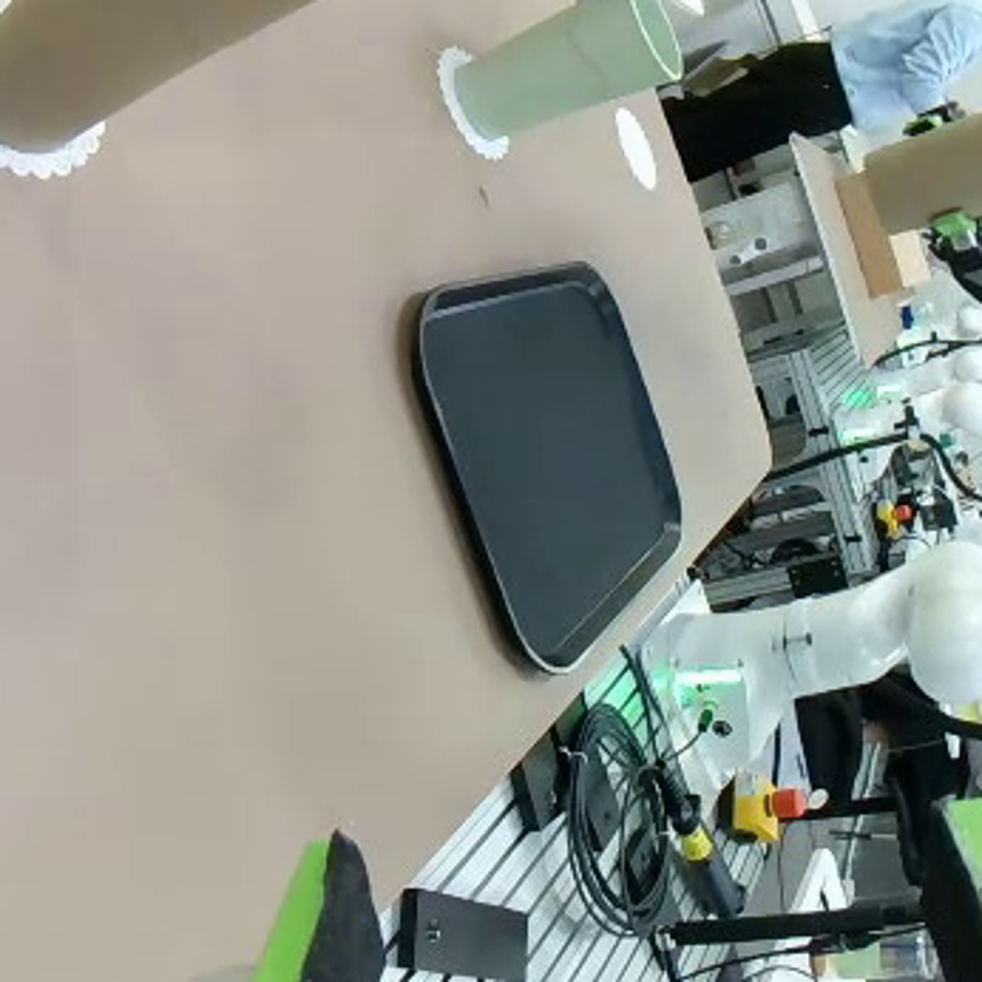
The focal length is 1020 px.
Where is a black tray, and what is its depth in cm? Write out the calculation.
Pixel: (523, 359)
Edges: (496, 279), (610, 621)
Span in pixels = sqrt((610 - 496)**2 + (621 - 279)**2) = 360 px
Actual span ~ 26.4 cm
Distance from the camera = focal length * actual span / span in pixels = 1020 * 26.4 / 360 = 74.8 cm
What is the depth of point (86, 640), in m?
0.362
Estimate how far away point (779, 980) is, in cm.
116.2
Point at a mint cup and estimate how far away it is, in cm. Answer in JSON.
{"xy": [605, 46], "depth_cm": 66.7}
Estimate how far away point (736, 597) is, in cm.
272.7
